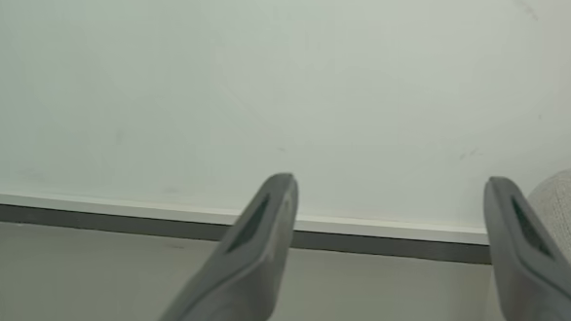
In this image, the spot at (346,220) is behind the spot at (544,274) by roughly 74.3 centimeters.
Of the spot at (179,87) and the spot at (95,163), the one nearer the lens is the spot at (179,87).
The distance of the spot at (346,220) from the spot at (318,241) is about 7.2 centimeters.
